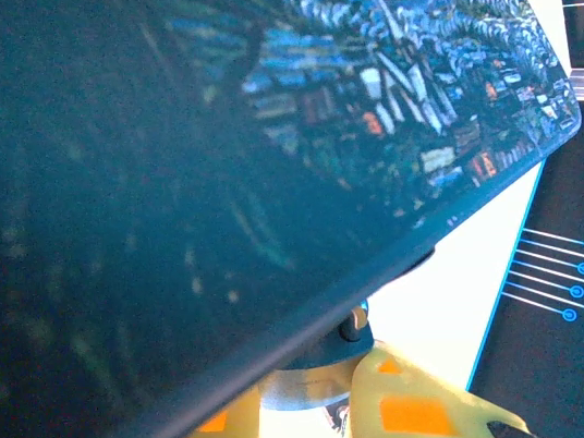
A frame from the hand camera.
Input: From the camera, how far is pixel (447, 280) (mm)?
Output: 447 millimetres
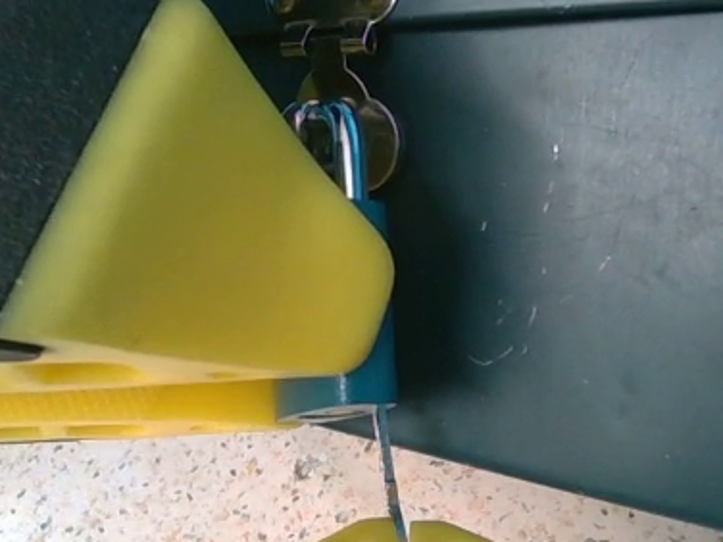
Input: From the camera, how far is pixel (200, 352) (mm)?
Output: 69 millimetres
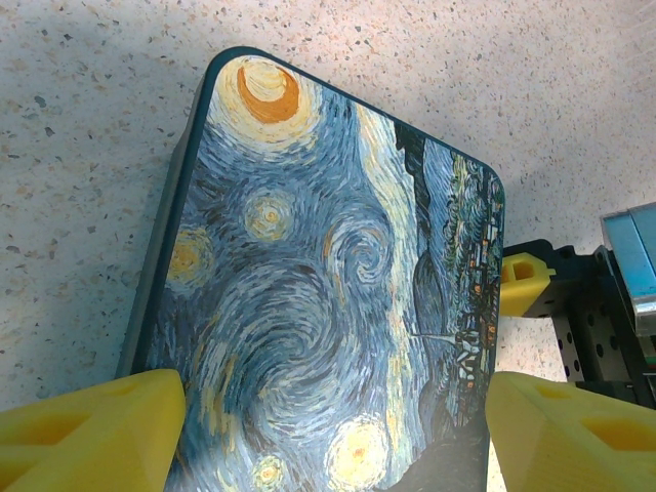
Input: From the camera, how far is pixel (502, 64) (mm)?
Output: 305 millimetres
